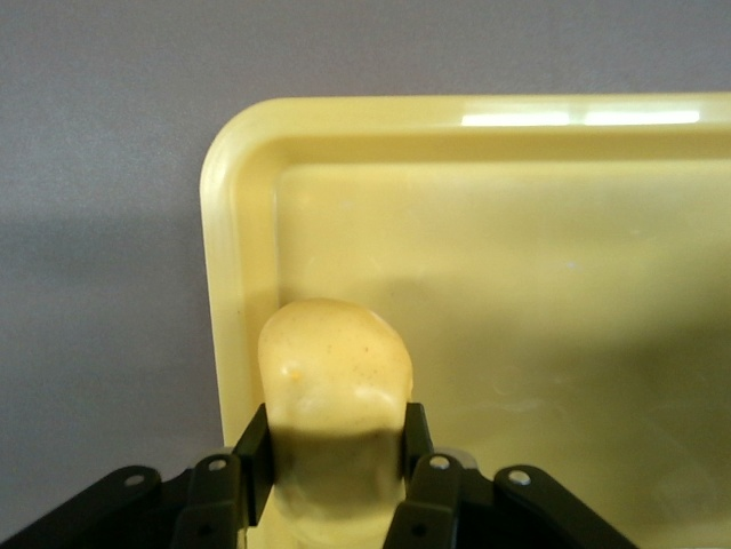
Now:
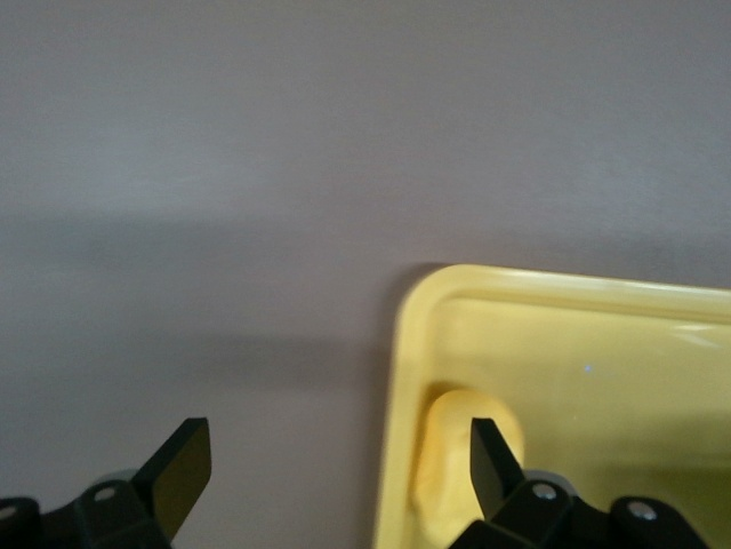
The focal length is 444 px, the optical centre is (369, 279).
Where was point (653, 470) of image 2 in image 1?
[580, 368]
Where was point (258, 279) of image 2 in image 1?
[27, 186]
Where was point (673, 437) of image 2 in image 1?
[599, 322]
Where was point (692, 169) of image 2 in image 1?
out of view
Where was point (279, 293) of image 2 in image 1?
[59, 201]
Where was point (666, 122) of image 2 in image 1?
out of view
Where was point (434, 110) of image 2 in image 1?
out of view
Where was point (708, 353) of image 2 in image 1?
[630, 206]
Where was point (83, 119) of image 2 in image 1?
out of view
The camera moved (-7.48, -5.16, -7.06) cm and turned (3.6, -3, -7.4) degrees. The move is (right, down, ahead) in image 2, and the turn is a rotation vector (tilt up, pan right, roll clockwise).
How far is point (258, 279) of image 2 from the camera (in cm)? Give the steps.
Match in image 1: (27, 186)
Lens distortion: small
Corrected for the turn = (27, 186) rotated by (-3.6, 3, 7.4) degrees = (79, 178)
Disparity in x = 79 - 258 = -179 px
Pixels from centre = 79 - 369 = -290 px
Depth = (focal length * move right - pixels from centre * move ahead) / disparity = (444 * (-7.48) - (-290) * (-7.06)) / (-179) = (-3321.12 - 2047.4) / (-179) = -5368.52 / (-179) = 30.0 cm
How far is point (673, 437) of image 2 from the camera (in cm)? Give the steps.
Match in image 1: (599, 322)
Lens distortion: small
Corrected for the turn = (599, 322) rotated by (-3.6, 3, 7.4) degrees = (622, 384)
Disparity in y = 384 - 437 = -53 px
Pixels from centre = 384 - 279 = 105 px
Depth = (focal length * move down - pixels from centre * move ahead) / disparity = (444 * (-5.16) - 105 * (-7.06)) / (-53) = (-2291.04 - (-741.3)) / (-53) = -1549.74 / (-53) = 29.2 cm
